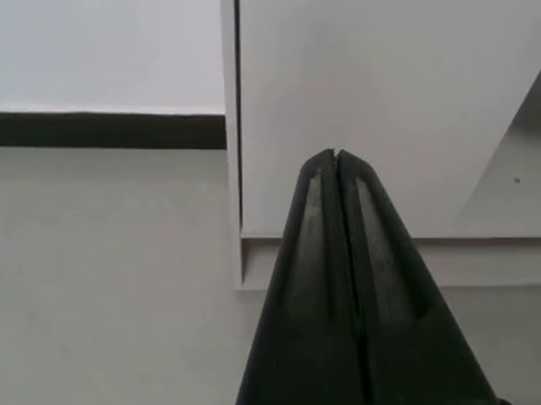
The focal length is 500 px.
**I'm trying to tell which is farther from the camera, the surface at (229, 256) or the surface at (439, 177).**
surface at (229, 256)

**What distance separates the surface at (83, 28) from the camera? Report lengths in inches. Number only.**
20.8

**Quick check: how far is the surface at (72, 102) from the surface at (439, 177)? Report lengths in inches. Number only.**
17.2

